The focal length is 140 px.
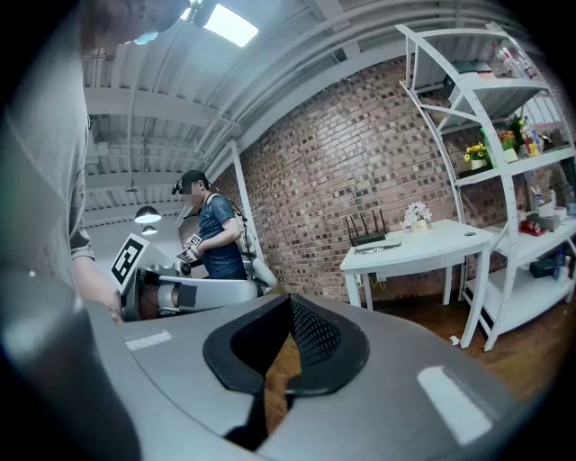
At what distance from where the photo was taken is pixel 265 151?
1.658m

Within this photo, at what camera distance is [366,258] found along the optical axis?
0.643 meters

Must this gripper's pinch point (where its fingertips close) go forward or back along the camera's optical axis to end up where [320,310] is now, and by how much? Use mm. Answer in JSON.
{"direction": "back", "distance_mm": 26}

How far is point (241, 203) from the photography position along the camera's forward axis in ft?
6.781

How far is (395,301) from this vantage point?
39.01 inches

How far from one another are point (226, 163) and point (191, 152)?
0.797m

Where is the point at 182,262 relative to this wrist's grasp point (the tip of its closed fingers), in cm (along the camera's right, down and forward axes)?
(-14.5, -0.3, 5.1)

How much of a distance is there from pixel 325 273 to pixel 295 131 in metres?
1.625

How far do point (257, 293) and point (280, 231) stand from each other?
1.582 m

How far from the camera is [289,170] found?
1.493 m

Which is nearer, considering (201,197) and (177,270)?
(177,270)

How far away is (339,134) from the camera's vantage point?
1.112 m

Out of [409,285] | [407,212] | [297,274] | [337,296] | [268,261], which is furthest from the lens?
[268,261]

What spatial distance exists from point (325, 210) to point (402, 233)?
71.7cm

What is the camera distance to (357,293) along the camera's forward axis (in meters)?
0.681

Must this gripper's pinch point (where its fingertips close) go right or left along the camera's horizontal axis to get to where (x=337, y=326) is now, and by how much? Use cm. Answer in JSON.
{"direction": "right", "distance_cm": 3.1}

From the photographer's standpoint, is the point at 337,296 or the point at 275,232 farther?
the point at 275,232

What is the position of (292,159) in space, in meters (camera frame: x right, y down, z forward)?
(0.019, -0.766, 1.451)

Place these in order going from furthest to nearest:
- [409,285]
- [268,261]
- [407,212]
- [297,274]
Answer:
[268,261] → [297,274] → [409,285] → [407,212]

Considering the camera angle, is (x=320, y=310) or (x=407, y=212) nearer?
(x=320, y=310)

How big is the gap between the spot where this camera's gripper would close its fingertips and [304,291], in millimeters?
1680

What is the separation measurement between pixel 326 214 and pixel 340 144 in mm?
697

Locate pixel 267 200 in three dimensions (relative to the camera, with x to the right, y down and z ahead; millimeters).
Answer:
(-296, -351, 1743)

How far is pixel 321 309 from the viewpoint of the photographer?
0.082m

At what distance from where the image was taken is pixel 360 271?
0.643 meters

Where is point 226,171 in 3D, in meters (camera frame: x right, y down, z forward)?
(-1.172, -1.018, 2.250)

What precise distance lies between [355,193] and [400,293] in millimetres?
1015
